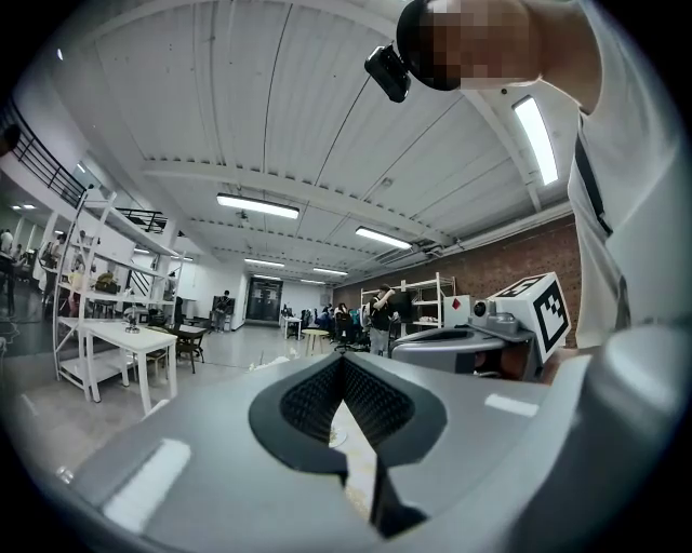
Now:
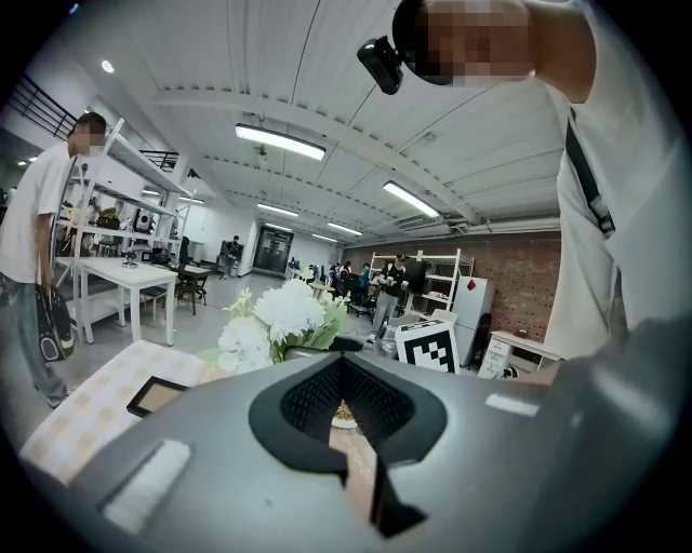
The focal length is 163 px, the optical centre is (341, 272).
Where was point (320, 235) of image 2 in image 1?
[308, 280]
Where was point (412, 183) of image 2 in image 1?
[380, 224]
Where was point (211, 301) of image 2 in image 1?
[208, 358]
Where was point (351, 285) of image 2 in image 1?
[345, 325]
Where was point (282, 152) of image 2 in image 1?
[261, 215]
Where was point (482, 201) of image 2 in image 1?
[449, 223]
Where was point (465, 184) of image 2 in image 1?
[429, 213]
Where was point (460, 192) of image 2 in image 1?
[426, 221]
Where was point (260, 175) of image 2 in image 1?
[244, 233]
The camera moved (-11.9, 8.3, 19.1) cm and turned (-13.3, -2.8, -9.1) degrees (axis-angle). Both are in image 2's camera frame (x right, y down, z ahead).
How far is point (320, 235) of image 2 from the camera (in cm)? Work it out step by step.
Match in image 1: (308, 280)
Lens distortion: small
With the camera's turn undone = (308, 280) rotated by (13.3, 2.8, 9.1) degrees = (318, 237)
Disparity in x = 318 - 320 = -2 px, too small to triangulate
Depth by eye ≈ 520.8 cm
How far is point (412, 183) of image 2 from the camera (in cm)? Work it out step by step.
Match in image 1: (380, 224)
Lens distortion: too large to triangulate
Depth by eye ≈ 260.8 cm
